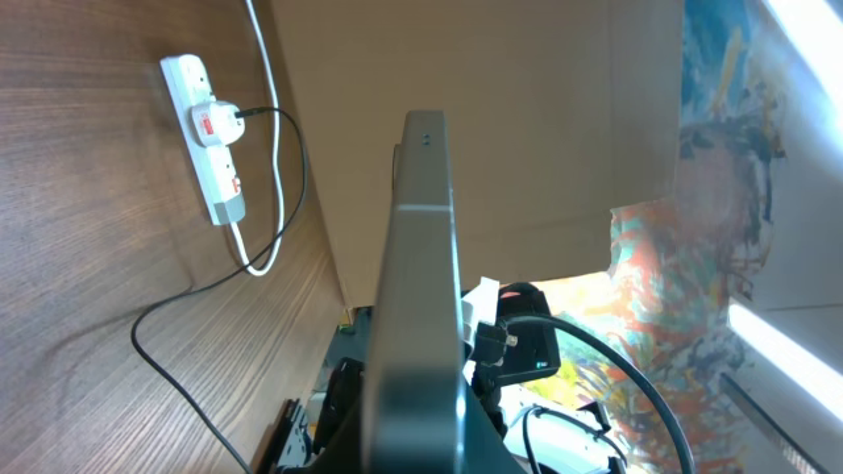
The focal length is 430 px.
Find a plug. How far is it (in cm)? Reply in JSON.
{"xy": [220, 127], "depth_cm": 48.5}
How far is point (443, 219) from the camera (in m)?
0.088
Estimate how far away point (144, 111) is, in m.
0.437
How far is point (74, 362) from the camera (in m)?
0.329
